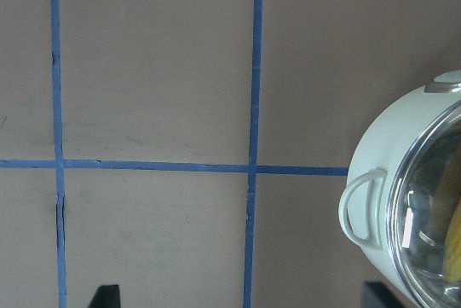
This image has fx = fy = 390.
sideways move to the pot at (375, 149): Right 153 millimeters
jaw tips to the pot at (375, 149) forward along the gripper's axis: 232 millimeters
